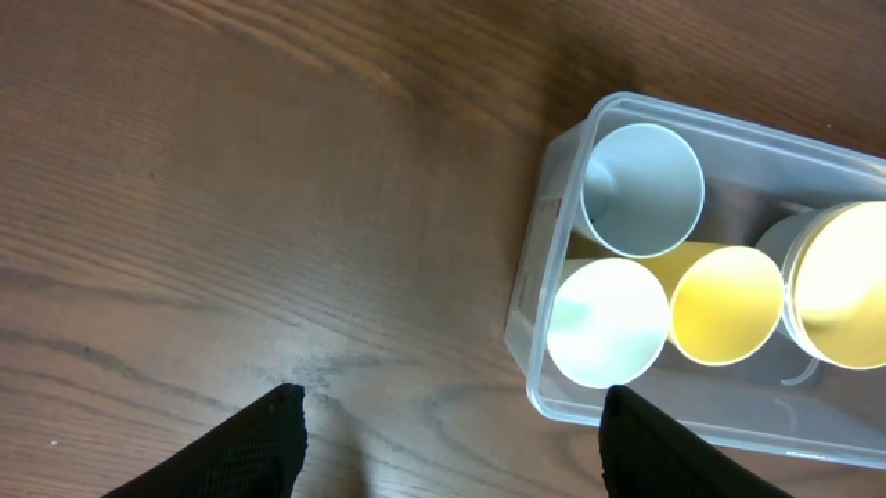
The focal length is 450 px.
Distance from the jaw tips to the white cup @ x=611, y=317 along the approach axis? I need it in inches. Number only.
5.9
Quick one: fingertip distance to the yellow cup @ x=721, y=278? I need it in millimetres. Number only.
254
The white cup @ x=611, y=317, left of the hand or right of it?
right
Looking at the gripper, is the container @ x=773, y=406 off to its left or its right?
right
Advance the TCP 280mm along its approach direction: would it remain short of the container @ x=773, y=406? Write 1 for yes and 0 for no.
0
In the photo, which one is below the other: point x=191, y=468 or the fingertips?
point x=191, y=468
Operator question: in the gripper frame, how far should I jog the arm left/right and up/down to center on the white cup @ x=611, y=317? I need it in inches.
right: 3.8 / down: 3.2
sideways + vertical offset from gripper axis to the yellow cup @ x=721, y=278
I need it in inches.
right: 6.8 / down: 2.7
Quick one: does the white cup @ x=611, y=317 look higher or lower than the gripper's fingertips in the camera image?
higher
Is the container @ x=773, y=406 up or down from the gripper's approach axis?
down
